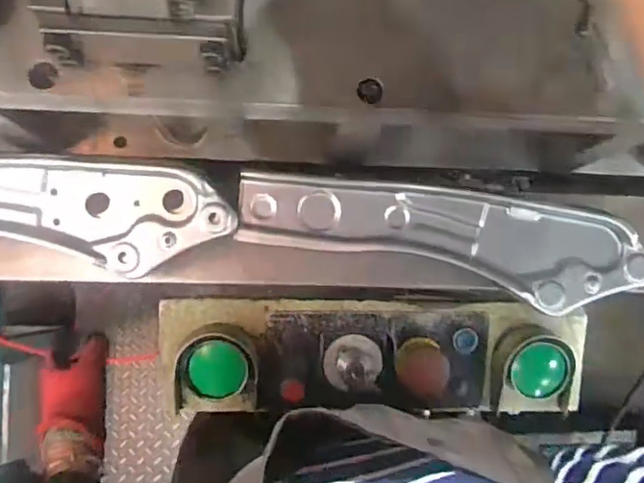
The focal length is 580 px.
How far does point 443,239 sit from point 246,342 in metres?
0.250

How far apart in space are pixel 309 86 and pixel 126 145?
0.209m

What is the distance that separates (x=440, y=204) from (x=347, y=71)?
174 millimetres

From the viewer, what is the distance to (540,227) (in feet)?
2.008

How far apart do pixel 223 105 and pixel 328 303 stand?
250 mm

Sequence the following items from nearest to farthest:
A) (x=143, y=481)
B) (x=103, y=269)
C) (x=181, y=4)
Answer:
(x=181, y=4), (x=103, y=269), (x=143, y=481)

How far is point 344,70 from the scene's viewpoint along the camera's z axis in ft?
2.034

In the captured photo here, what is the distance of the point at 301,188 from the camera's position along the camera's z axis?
607mm

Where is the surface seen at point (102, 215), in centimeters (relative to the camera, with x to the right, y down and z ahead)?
(-22.4, -2.6, 59.3)

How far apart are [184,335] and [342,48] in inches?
14.08

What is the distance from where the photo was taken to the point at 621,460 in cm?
28.1

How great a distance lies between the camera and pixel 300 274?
0.662 metres

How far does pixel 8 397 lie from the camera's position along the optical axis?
1046 mm

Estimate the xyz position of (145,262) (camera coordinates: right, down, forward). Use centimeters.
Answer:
(-17.9, 2.1, 58.7)

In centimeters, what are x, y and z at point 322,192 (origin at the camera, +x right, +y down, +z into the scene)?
(0.1, -5.2, 60.8)

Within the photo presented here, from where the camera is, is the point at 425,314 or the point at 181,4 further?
the point at 425,314

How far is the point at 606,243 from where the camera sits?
60.6cm

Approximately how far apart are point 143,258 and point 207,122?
6.32 inches

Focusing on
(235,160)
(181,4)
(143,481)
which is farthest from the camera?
(143,481)

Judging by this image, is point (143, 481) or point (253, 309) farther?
point (143, 481)

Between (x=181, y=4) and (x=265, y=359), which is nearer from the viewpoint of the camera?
(x=181, y=4)

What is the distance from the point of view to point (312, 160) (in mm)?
664

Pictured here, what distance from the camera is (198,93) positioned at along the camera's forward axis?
60.9 centimetres
